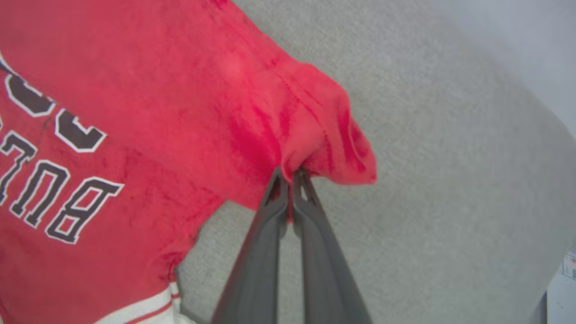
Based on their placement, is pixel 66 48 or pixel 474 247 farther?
pixel 474 247

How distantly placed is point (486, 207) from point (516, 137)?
80 mm

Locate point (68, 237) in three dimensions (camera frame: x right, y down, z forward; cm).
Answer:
(-17.4, 6.2, 16.5)

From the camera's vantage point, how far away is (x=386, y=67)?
18.9 cm

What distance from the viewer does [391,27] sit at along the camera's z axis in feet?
0.62

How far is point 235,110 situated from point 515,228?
30.4cm

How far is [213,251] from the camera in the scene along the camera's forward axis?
177 millimetres

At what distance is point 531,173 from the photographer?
220 mm

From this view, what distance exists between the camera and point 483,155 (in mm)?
207

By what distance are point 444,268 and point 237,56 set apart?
0.877ft

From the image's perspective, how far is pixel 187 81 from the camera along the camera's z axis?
6.49 inches

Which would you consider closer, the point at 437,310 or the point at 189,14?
the point at 189,14

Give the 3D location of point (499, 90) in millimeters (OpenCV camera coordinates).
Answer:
(213, -70, 212)

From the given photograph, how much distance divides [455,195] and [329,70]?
0.17m

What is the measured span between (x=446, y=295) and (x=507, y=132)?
17.6 centimetres

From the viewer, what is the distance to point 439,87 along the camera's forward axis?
0.20 metres

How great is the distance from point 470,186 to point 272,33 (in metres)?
0.23

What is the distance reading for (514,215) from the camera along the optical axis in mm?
218

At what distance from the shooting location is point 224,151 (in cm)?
16.3

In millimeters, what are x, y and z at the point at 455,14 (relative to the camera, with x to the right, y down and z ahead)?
(163, -141, 205)

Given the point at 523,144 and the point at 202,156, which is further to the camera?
the point at 523,144
